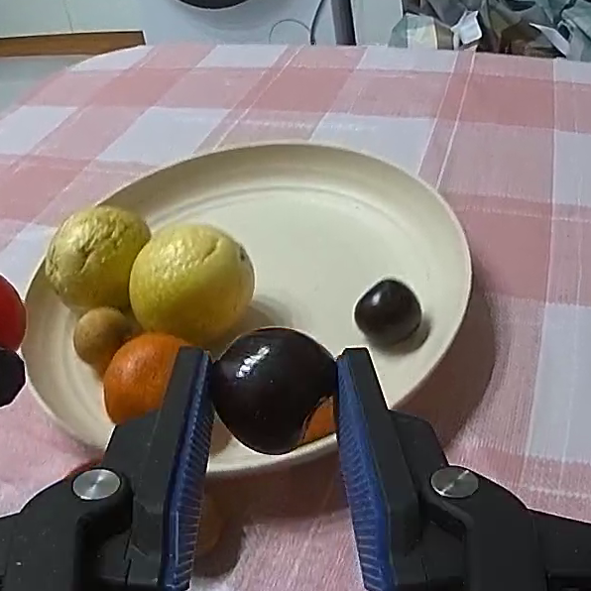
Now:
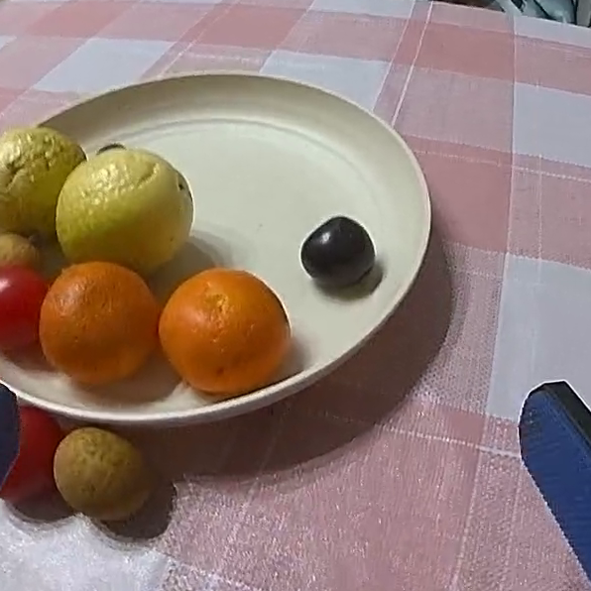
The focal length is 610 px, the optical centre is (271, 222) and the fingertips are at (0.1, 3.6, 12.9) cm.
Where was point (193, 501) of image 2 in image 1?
[259, 541]
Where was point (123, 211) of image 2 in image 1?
[190, 283]
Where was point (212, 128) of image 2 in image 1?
[268, 196]
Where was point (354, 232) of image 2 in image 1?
[401, 293]
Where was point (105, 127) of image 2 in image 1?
[168, 199]
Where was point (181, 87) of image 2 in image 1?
[237, 158]
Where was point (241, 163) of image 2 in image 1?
[296, 228]
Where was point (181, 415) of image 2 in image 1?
[247, 466]
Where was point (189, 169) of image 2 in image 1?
[248, 238]
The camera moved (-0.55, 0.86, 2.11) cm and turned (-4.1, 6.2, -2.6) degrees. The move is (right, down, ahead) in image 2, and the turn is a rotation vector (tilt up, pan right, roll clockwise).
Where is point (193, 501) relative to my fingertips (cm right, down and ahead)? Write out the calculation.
In image 1: (259, 541)
Lens distortion: too large to triangulate
Depth by eye ≈ 16.8 cm
Right of the camera ≈ -2.3 cm
Down from the camera ≈ 8.4 cm
Offset = (right, down, depth) − fingertips = (-2.3, 8.4, 16.8) − (0.1, 3.6, 12.9) = (-2.4, 4.8, 3.9) cm
Between the fingers? no
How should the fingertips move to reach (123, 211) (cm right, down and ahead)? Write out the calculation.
In image 1: (190, 283)
Lens distortion: small
With the camera's turn undone = (190, 283) rotated by (4.1, -6.2, 2.6) degrees = (120, 235)
Parallax in y = 235 − 211 = 24 px
Pixels from centre = 235 − 222 = 13 px
Depth = (focal length × move down − pixels from centre × move ahead) ÷ parallax = (610 × 0.86 − 13 × 2.11) ÷ 24 = (524.6 − 27.43) ÷ 24 = 497.17 ÷ 24 = 20.7 cm
Right of the camera ≈ -5.2 cm
Down from the camera ≈ -0.4 cm
Offset = (right, down, depth) − fingertips = (-5.2, -0.4, 20.7) − (0.1, 3.6, 12.9) = (-5.3, -4.0, 7.8) cm
Between the fingers? no
